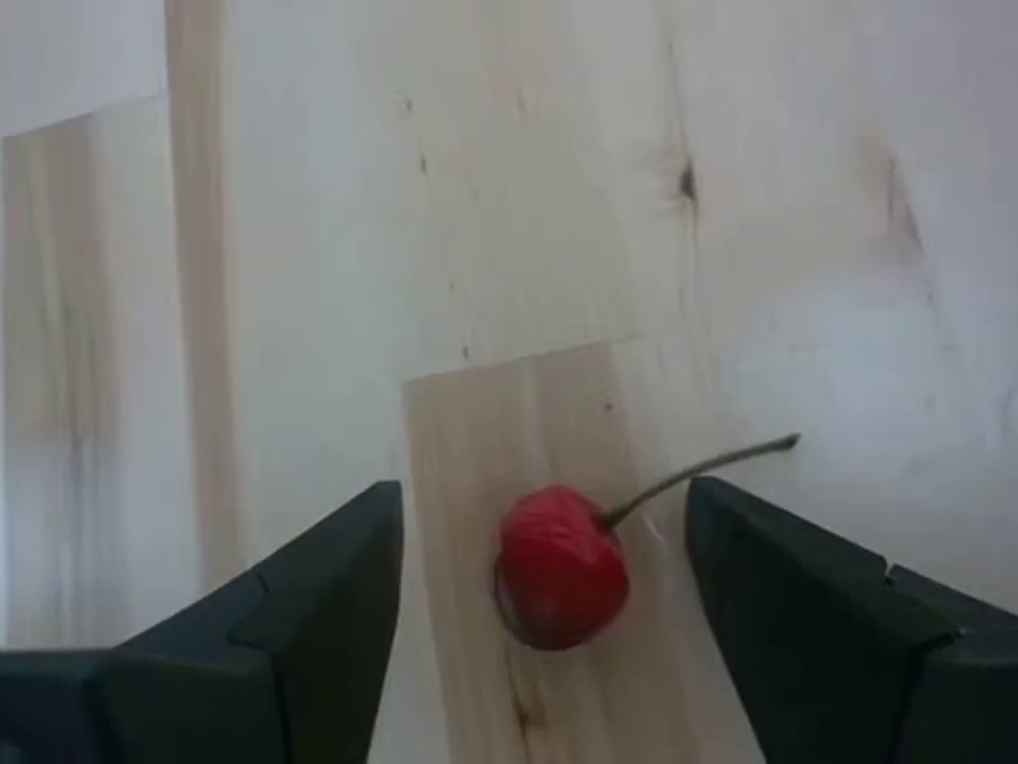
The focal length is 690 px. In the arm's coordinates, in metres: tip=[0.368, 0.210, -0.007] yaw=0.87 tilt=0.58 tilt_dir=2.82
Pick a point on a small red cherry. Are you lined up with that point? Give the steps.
Small red cherry: at (558, 563)
Going straight down, the gripper lands at: (547, 503)
Error right in the picture ~ 0.004 m
Error up in the picture ~ -0.008 m
Picture right, in the arm's axes = (cos(yaw), sin(yaw)) = (cos(0.87), sin(0.87)) = (0.645, 0.764)
Picture up, in the arm's axes = (-sin(yaw), cos(yaw)) = (-0.764, 0.645)
Move = error right * picture right + error up * picture up = 0.004 * (0.645, 0.764) + (-0.008) * (-0.764, 0.645) = (0.009, -0.002) m
Target = tip + move = (0.368, 0.210) + (0.009, -0.002) = (0.377, 0.208) m
Distance to move = sqrt(0.009**2 + (-0.002)**2) = 0.009 m
Lined up (within 0.02 m)? 0.009 < 0.02, so yes
